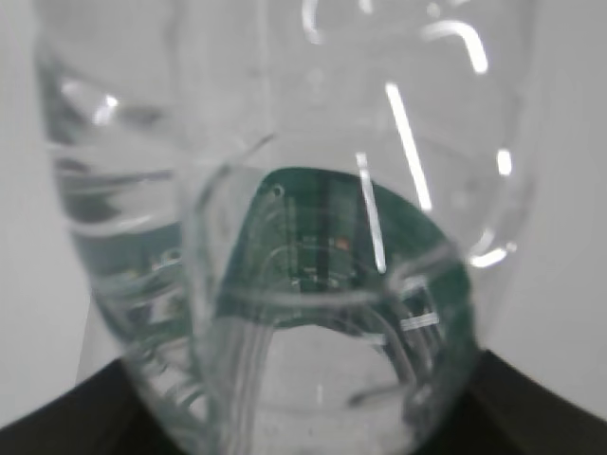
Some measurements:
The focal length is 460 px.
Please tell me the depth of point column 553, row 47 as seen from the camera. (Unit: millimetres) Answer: About 266 millimetres.
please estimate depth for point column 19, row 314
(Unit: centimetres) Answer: About 36 centimetres.
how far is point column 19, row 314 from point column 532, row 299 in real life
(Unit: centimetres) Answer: About 36 centimetres.
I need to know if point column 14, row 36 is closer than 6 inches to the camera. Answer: No.
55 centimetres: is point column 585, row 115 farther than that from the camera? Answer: No.
